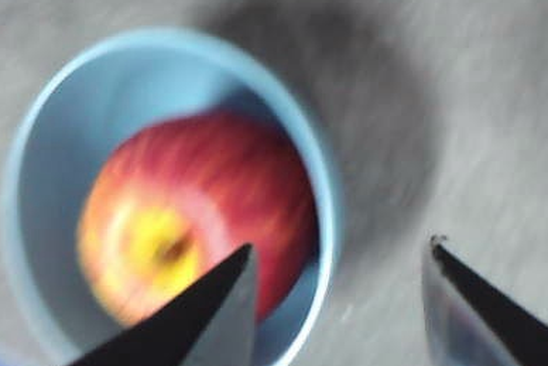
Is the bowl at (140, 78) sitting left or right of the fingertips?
Left

